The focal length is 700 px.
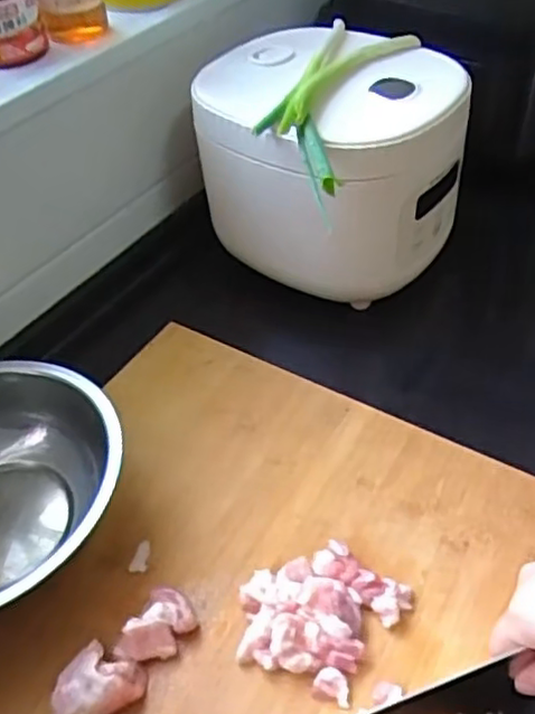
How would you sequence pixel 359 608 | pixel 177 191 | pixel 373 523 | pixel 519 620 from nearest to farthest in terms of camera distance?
pixel 519 620
pixel 359 608
pixel 373 523
pixel 177 191

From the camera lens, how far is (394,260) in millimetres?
629

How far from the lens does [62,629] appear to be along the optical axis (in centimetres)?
48.3

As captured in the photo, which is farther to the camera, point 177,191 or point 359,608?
point 177,191

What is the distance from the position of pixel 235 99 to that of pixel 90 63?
0.132 metres

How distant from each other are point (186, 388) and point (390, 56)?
0.344 meters

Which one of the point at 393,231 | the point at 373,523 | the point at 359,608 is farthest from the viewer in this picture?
the point at 393,231

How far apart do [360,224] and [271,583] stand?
29.7cm

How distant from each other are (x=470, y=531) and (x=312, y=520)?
0.112 m

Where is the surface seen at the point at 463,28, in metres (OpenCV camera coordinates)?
(0.193, -0.323, 0.657)

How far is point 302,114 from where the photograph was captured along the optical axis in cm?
53.2

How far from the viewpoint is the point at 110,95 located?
0.652m

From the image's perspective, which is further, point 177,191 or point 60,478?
point 177,191

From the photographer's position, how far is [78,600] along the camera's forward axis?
1.616 feet

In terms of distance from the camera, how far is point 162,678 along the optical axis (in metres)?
0.454

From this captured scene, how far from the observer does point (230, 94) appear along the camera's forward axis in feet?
1.960

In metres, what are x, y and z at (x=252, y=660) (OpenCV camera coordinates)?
(-0.009, 0.188, 0.453)

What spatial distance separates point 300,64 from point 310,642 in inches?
18.77

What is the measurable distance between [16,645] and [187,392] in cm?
22.7

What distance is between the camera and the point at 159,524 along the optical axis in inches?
20.67

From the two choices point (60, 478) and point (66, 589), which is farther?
point (60, 478)

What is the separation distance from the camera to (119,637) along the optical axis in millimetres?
457

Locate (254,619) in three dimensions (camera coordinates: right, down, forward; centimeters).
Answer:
(-0.8, 16.7, 46.4)
